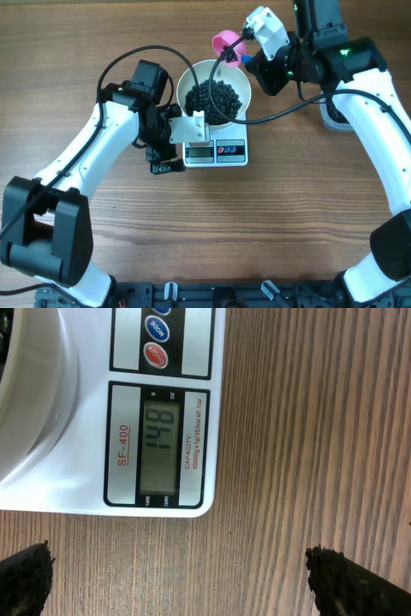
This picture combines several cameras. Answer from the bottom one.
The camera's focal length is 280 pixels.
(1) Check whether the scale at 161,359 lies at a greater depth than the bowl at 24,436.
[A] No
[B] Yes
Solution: [B] Yes
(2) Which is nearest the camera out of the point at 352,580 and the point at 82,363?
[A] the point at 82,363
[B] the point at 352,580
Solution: [B] the point at 352,580
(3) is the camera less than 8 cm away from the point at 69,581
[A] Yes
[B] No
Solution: [B] No
